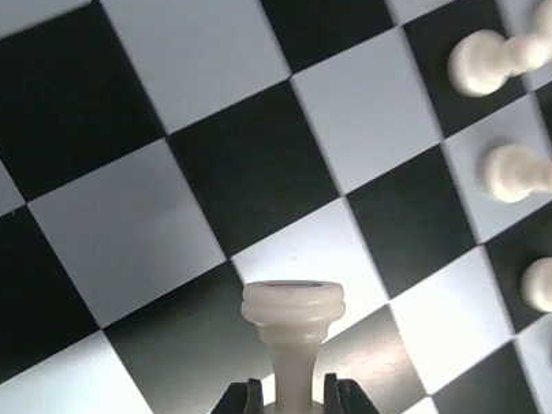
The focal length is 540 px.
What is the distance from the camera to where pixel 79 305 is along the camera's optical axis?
118mm

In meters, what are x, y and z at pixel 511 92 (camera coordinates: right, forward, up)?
(0.065, 0.145, 0.032)

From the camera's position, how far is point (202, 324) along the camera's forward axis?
0.415 feet

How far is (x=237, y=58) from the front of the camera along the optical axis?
123 mm

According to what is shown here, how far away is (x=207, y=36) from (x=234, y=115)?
1.8 cm

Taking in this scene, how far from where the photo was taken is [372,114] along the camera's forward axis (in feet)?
0.439

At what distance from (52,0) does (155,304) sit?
68 millimetres

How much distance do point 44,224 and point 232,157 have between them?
0.142 feet

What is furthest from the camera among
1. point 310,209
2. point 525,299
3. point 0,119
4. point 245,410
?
point 525,299

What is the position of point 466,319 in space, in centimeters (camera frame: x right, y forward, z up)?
(5.4, 14.9, -3.2)

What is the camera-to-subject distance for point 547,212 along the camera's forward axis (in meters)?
0.153

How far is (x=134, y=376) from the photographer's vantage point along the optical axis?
123mm

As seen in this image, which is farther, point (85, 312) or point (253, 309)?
point (85, 312)

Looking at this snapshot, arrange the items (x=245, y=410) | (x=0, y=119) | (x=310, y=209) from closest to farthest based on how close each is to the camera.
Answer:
(x=245, y=410)
(x=0, y=119)
(x=310, y=209)

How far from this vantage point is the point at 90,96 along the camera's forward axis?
114 millimetres

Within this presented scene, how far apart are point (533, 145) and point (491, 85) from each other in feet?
0.086

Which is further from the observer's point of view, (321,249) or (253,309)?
(321,249)

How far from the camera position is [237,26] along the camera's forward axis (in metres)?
0.122

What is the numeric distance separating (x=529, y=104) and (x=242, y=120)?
8.2 centimetres

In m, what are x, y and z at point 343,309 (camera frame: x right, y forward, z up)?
(0.012, 0.091, -0.017)

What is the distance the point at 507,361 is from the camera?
0.155 metres
